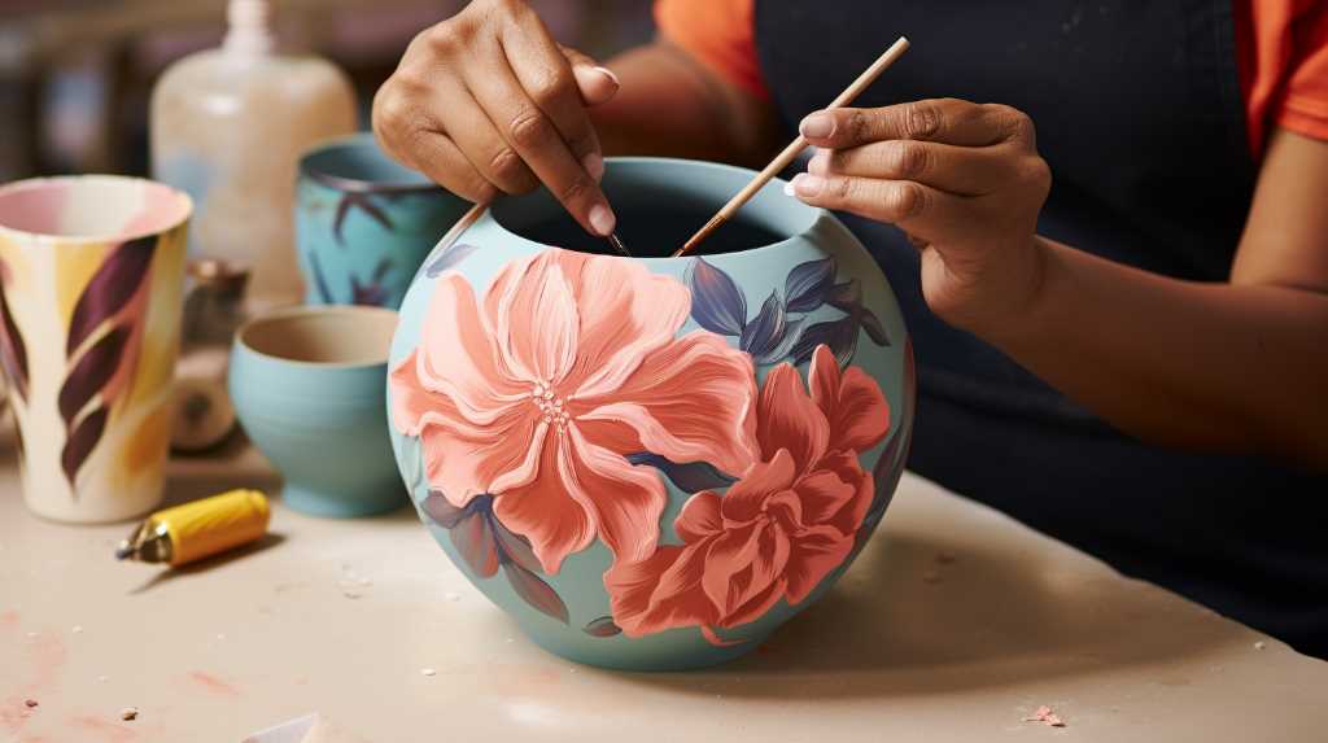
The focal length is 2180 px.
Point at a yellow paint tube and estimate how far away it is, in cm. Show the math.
Pixel: (199, 528)
Opposite edges: (116, 554), (267, 508)
Span in pixels = √((267 - 116)² + (554 - 508)²) = 158 px
True span ≈ 7.9 cm
Depth = focal length × true span / span in pixels = 2180 × 7.9 / 158 = 109.0 cm
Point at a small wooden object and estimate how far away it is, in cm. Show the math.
Pixel: (795, 148)
Opposite edges: (673, 256), (907, 42)
Span in pixels = √((907 - 673)² + (256 - 42)²) = 317 px
True span ≈ 14.6 cm
Depth = focal length × true span / span in pixels = 2180 × 14.6 / 317 = 100.4 cm
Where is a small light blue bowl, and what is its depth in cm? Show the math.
Pixel: (320, 405)
Opposite edges: (291, 309), (352, 516)
Span in pixels = √((352 - 291)² + (516 - 309)²) = 216 px
True span ≈ 11.2 cm
Depth = focal length × true span / span in pixels = 2180 × 11.2 / 216 = 113.0 cm
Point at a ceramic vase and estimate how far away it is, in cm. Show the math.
Pixel: (651, 412)
Opposite edges: (396, 437), (914, 393)
Span in pixels = √((914 - 396)² + (437 - 393)²) = 520 px
True span ≈ 23.0 cm
Depth = focal length × true span / span in pixels = 2180 × 23.0 / 520 = 96.4 cm
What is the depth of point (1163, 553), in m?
1.279
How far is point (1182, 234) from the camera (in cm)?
127.4
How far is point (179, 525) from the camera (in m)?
1.084
